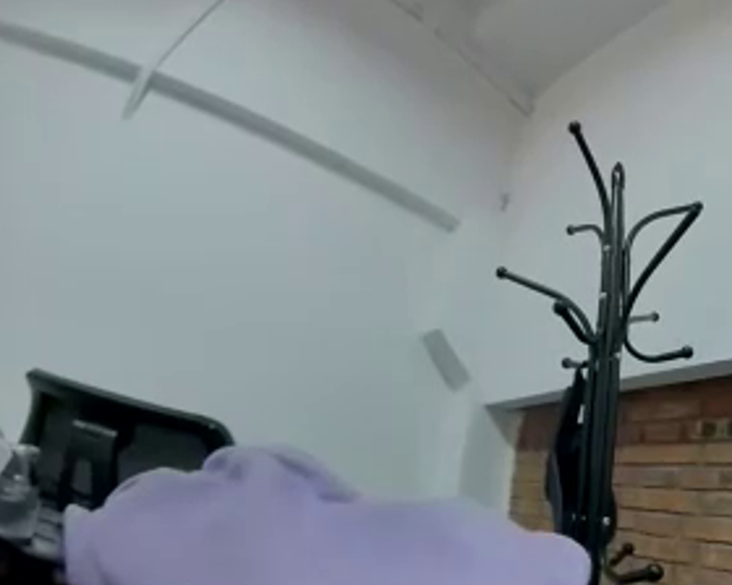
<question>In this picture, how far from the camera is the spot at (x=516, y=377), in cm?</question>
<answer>114 centimetres</answer>
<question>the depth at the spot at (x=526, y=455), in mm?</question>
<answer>1154 millimetres</answer>
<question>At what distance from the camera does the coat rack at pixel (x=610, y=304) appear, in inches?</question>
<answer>21 inches</answer>
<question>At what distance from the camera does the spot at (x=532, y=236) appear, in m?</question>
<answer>1.40 metres</answer>
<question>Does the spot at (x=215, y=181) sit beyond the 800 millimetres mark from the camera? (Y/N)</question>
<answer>Y</answer>
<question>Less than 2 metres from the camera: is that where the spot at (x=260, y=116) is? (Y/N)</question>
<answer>Y</answer>
